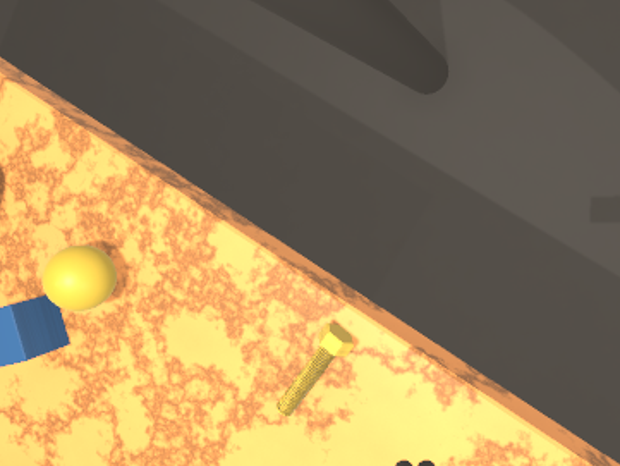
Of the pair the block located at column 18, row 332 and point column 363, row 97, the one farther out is point column 363, row 97.
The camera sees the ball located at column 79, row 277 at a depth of 15.3 inches.
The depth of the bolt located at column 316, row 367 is 14.2 inches.
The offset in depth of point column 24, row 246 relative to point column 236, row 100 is -36.0 inches.
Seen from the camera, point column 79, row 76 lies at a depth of 59.7 inches.
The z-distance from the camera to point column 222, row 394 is 15.9 inches.
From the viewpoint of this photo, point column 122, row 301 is 16.7 inches away.
